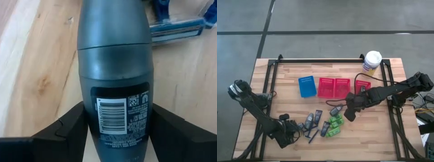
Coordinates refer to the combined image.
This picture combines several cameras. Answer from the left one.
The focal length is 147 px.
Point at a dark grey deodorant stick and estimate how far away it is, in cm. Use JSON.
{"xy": [115, 85], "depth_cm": 7.1}
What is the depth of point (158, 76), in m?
0.113
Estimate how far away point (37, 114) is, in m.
0.114
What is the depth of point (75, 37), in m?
0.114
